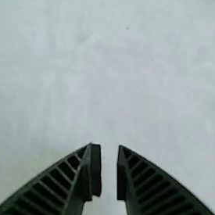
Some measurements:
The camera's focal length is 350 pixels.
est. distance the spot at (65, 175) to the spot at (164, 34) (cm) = 11.9
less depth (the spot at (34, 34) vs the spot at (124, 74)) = spot at (124, 74)
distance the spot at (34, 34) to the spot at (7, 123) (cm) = 6.2
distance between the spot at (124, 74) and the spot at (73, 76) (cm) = 3.1
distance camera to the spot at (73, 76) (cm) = 20.6
